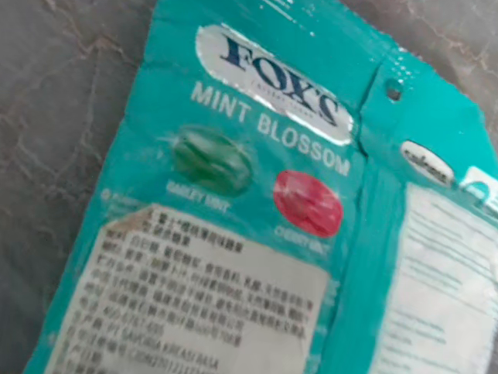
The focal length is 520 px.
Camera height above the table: 113 mm
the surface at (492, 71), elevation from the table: 0 mm
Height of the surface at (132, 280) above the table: 20 mm
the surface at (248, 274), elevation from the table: 21 mm
